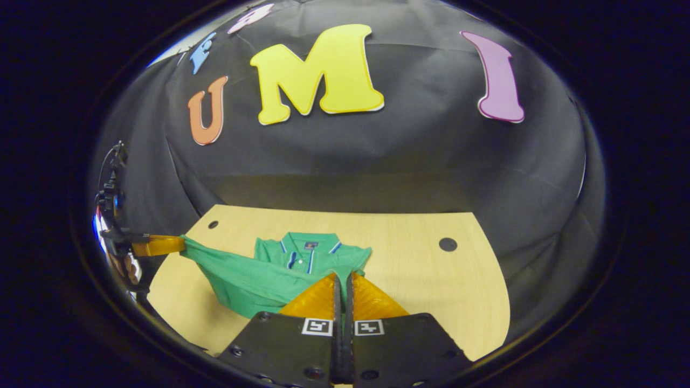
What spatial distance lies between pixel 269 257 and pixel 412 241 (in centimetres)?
39.4

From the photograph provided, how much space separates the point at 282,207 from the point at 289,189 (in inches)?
4.69

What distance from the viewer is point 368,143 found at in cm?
37.4

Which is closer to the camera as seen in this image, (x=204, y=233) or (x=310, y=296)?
(x=310, y=296)

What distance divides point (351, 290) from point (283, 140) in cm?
44.1

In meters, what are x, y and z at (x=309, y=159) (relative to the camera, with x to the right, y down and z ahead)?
(-0.097, -0.118, 0.436)

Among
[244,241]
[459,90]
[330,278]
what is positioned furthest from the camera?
[244,241]

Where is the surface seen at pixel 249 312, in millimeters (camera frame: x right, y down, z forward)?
(-161, 214, 189)

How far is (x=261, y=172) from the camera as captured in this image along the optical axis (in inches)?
19.67

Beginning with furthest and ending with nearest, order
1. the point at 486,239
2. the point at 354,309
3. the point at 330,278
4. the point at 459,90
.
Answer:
the point at 486,239 → the point at 459,90 → the point at 330,278 → the point at 354,309

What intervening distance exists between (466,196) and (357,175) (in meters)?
0.335

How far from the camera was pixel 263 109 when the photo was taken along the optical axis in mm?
377

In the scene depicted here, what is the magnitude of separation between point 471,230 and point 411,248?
0.219 m

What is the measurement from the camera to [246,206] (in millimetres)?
647

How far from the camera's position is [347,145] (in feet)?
1.281

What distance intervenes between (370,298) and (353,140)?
0.365 metres

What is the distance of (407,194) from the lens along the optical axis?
460 millimetres

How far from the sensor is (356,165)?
1.371 ft

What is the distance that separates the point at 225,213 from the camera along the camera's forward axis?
628mm

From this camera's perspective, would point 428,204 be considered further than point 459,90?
Yes

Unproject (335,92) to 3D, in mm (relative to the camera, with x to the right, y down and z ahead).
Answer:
(-25, -273, 318)

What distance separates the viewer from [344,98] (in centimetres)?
32.4
